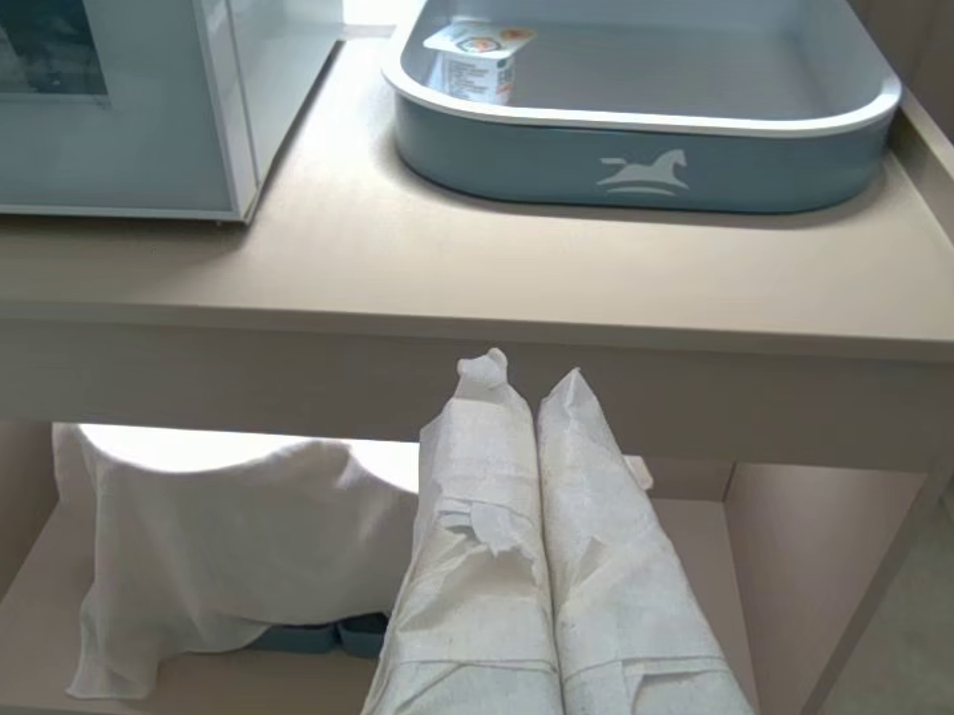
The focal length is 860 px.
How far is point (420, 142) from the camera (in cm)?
56.2
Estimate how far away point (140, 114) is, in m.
0.47
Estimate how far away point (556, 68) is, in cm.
71.4
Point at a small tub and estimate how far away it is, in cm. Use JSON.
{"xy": [715, 76], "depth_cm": 70.0}
